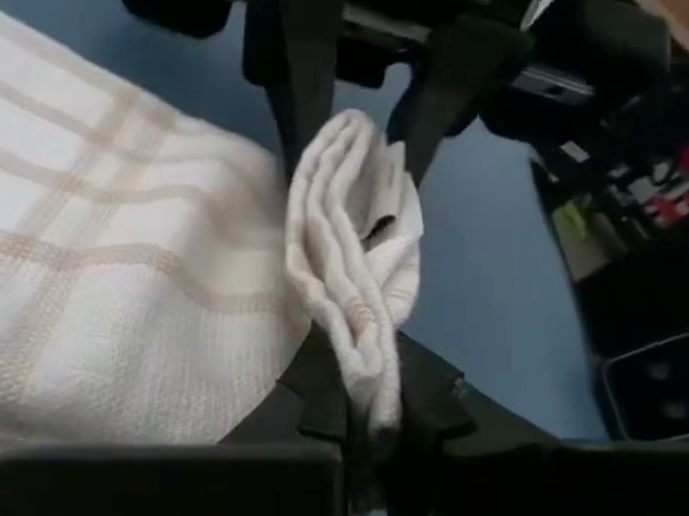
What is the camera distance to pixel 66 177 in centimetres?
12.2

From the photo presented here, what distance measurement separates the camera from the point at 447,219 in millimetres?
267

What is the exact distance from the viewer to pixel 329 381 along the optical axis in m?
0.07

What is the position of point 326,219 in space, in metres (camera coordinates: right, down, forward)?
(-0.004, -0.009, 0.109)

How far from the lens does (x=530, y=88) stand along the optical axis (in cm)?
19.1

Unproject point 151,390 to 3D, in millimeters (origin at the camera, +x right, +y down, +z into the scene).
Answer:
(-40, 27, 96)

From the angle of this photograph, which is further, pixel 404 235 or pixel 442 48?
pixel 442 48

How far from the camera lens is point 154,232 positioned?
11.8cm

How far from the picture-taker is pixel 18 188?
0.11 meters

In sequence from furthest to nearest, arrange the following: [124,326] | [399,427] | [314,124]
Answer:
[314,124]
[124,326]
[399,427]

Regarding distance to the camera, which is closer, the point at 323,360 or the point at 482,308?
the point at 323,360

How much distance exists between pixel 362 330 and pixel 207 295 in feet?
0.15

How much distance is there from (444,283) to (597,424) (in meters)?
0.10

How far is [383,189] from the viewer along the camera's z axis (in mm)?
125

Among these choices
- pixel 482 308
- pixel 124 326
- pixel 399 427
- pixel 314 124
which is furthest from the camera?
pixel 482 308

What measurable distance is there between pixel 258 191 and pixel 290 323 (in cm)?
4.8

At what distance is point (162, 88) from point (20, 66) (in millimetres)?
55

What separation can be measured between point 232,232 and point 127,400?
55 mm

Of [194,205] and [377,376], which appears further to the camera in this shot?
[194,205]

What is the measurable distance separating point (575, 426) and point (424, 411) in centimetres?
19.3

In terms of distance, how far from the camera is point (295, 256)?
0.342 ft

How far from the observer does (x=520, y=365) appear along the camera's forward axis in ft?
0.75

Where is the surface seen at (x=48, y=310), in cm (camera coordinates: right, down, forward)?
(-6.3, 1.1, 9.7)
